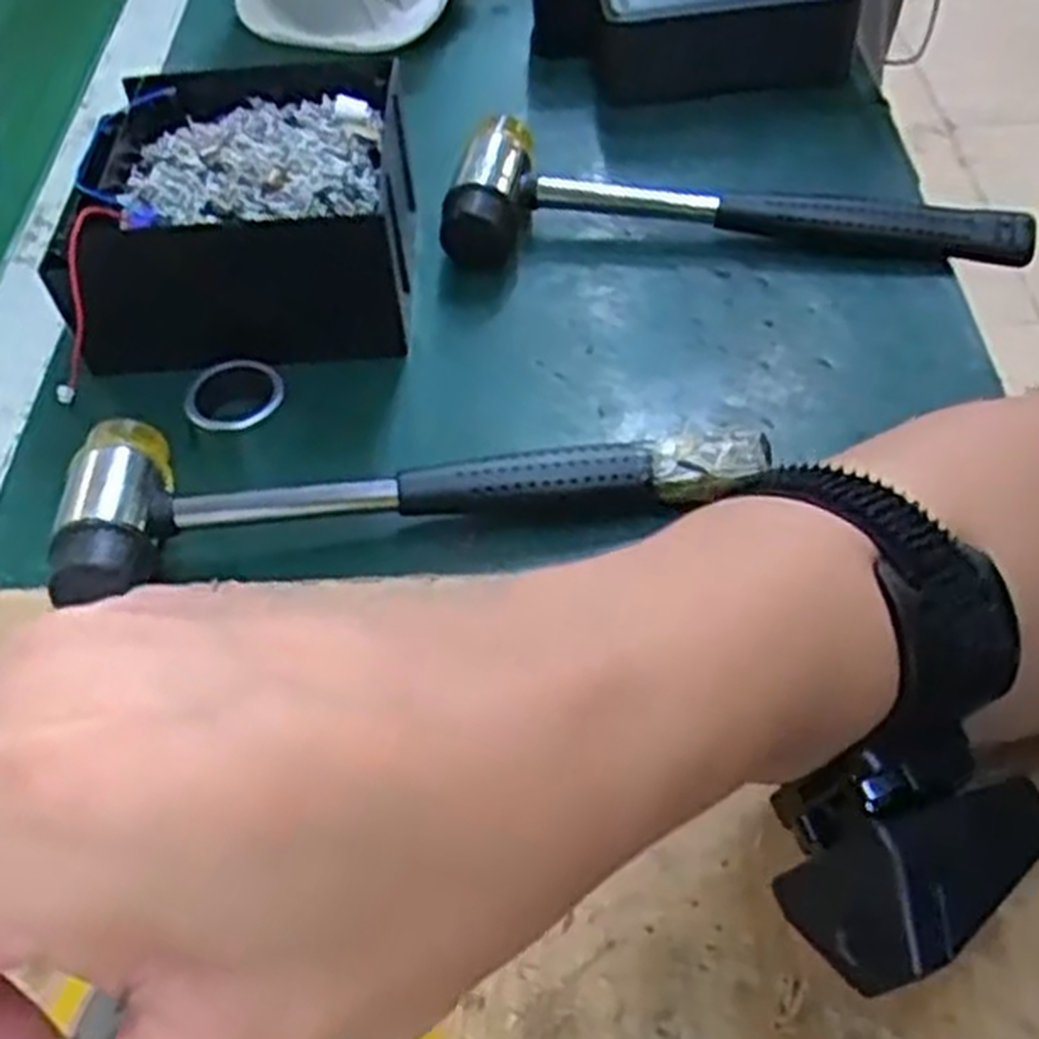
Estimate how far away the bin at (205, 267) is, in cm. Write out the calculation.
Opposite edges: (45, 249), (413, 249)
Actual span ≈ 16.3 cm
Apparent span = 413 - 45 = 368 px
Focal length ≈ 1100 px
Depth = focal length × actual span / apparent span = 1100 × 16.3 / 368 = 48.7 cm
